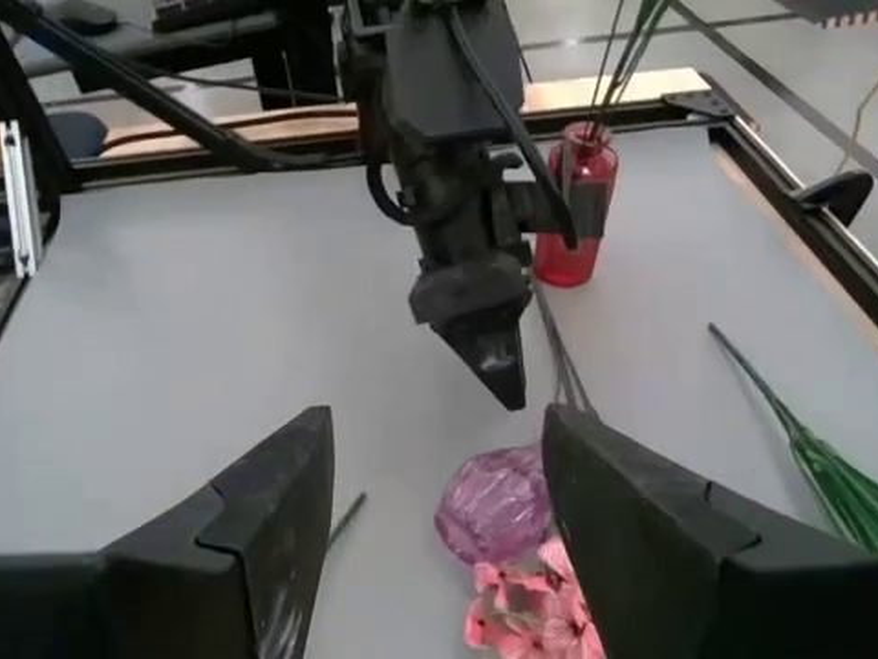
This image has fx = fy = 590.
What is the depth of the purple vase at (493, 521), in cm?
32.5
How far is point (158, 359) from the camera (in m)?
0.494
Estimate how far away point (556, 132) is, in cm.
68.1
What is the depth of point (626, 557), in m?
0.075
